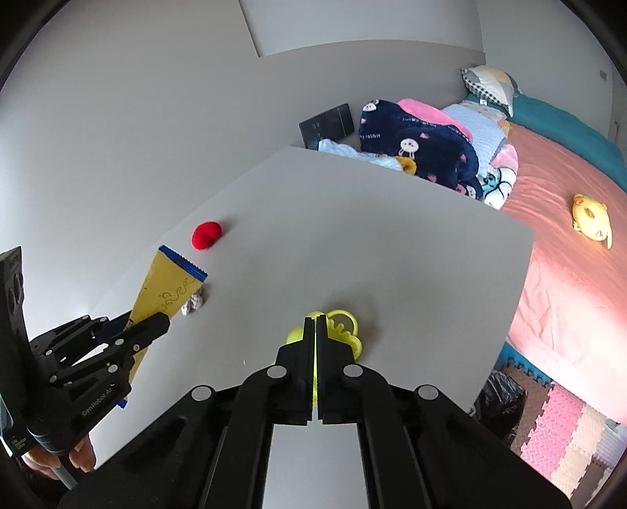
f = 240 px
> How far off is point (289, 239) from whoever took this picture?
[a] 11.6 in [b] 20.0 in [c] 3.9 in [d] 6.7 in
a
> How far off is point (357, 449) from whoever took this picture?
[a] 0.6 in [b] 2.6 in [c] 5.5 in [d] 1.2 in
c
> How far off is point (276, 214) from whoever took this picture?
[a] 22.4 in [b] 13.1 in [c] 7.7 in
b
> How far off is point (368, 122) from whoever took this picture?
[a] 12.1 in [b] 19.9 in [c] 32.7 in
b
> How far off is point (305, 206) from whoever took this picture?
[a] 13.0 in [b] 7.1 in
a
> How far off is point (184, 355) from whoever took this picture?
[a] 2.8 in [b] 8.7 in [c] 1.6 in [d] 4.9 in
b
